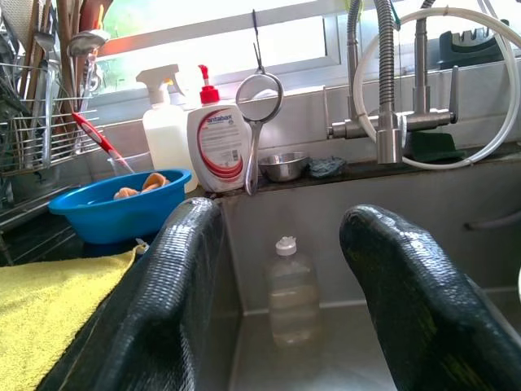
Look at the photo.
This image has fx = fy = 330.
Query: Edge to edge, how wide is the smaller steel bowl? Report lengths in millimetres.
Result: It's about 73mm across.
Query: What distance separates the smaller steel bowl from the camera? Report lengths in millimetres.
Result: It's about 496mm away.
